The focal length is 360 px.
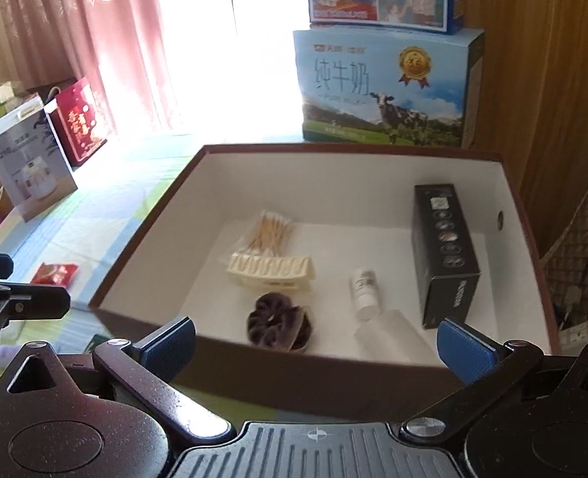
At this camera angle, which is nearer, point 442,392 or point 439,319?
point 442,392

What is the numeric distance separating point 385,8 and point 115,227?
0.520 metres

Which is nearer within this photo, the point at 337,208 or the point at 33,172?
the point at 337,208

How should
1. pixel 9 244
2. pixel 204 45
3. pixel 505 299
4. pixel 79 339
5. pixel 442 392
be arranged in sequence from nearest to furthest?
pixel 442 392, pixel 505 299, pixel 79 339, pixel 9 244, pixel 204 45

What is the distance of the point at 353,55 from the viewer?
0.485 m

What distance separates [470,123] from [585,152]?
0.404 metres

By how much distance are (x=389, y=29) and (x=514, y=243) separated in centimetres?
34.9

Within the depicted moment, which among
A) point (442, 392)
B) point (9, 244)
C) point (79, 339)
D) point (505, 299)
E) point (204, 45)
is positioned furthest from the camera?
point (204, 45)

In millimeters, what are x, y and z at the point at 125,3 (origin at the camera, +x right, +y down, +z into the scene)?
(-758, -1019, 1264)

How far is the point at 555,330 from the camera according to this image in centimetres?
19.6

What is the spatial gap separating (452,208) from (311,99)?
0.336m

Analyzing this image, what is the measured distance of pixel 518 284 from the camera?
0.902 ft

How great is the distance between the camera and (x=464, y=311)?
1.058 ft

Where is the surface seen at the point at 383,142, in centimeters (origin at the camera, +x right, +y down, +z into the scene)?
(13.8, -15.0, 55.2)

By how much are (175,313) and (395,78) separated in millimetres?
418

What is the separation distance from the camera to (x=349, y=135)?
583mm

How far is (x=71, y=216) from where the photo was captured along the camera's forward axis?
58.2cm

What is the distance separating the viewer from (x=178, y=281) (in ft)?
1.303

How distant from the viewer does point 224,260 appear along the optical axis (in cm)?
45.3

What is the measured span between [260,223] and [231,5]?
1462mm

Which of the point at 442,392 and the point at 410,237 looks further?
the point at 410,237

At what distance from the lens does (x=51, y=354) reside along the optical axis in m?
0.075

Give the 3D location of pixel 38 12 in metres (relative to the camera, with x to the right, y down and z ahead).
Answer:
(-1.342, -1.145, 1.295)
